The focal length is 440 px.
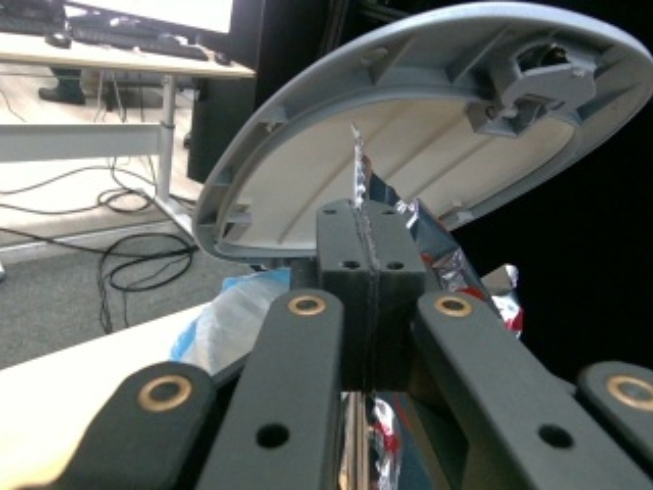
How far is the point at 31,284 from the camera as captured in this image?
1473 millimetres

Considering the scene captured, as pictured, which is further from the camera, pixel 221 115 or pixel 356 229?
pixel 221 115

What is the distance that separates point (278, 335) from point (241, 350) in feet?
0.63

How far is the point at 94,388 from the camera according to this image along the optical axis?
0.46 meters

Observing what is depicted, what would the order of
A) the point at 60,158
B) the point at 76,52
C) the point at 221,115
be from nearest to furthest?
the point at 76,52, the point at 60,158, the point at 221,115

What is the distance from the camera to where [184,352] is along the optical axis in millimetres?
249

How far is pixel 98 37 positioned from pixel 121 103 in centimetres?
139.6

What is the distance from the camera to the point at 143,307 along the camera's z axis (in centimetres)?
151.1

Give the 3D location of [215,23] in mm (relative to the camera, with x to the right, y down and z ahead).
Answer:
(-437, -869, 1731)

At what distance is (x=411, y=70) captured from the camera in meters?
0.14

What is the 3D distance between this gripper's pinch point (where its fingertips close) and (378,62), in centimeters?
5.9

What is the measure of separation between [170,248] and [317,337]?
1.89m

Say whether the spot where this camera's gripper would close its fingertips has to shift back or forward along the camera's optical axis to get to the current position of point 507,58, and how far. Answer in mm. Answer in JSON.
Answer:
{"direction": "forward", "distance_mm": 32}

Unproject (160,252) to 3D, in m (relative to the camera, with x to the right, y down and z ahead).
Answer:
(-0.676, 0.029, 1.798)

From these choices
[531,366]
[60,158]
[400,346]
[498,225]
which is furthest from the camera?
[60,158]

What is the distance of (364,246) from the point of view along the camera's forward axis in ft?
0.32

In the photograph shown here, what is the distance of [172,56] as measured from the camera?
5.152 ft

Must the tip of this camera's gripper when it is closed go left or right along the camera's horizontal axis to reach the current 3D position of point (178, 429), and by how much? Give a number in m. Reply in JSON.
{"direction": "left", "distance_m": 0.022}

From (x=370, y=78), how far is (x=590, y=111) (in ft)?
0.38

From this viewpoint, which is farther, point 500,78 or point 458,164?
point 458,164

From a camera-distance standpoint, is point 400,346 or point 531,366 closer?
point 531,366

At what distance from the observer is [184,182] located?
235.8 centimetres

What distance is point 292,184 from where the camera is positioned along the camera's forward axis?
21.0 centimetres

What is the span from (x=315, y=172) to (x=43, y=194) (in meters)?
2.15

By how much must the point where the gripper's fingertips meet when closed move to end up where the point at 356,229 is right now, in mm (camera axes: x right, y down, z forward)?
(2, 1, -4)

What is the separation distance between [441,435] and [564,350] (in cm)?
123.7

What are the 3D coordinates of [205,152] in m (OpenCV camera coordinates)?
(-0.577, -0.441, 2.104)
